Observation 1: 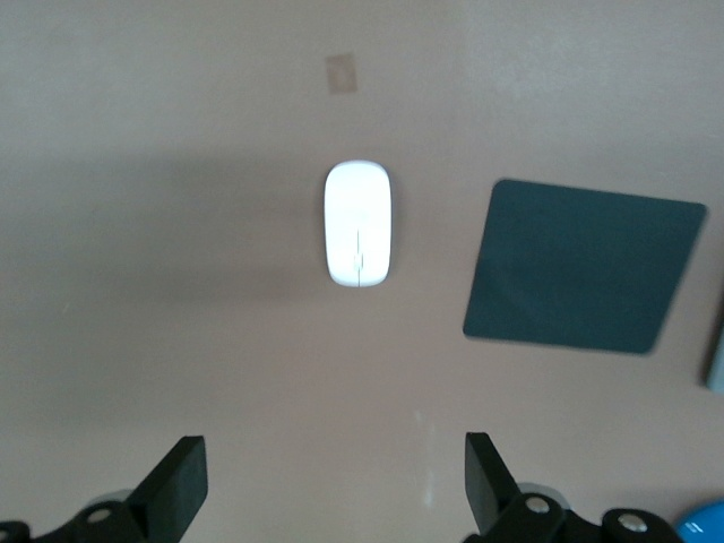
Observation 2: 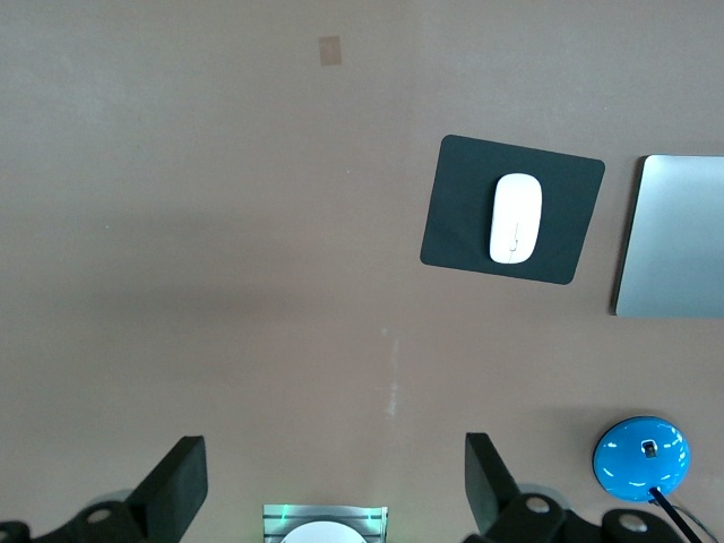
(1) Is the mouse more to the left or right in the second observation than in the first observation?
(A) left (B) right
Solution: B
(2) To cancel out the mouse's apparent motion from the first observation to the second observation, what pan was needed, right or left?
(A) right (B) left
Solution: A
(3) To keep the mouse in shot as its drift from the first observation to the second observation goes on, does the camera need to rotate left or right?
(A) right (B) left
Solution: A
